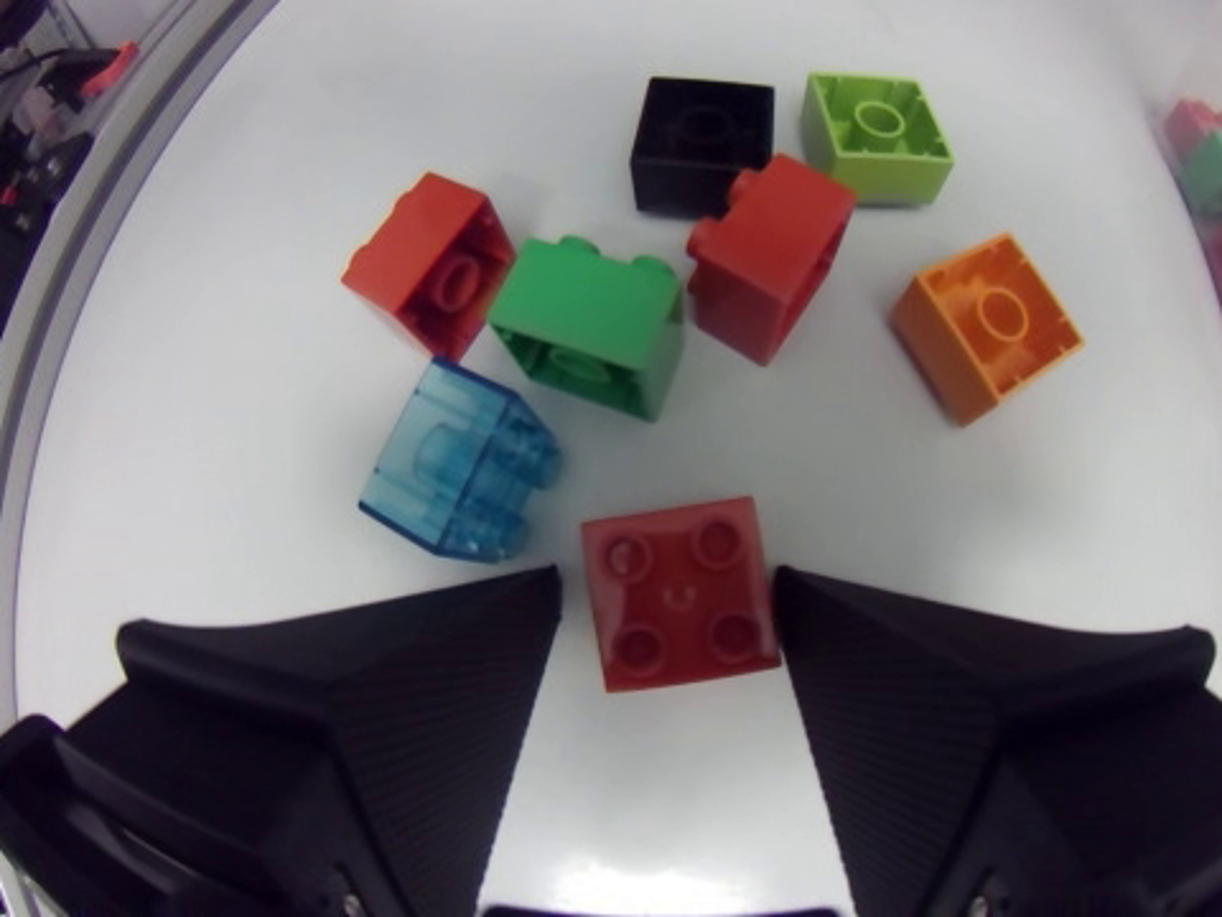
**Question:** Could you tell me whether the red four-stud brick would fit into a gap 3 inches wide? Reply YES or NO.
**Answer:** YES

**Question:** Kindly provide the distance between the loose bricks near (589, 322) and the red four-stud brick near (683, 592). (Unit: inches) Round it.
**Answer:** 2

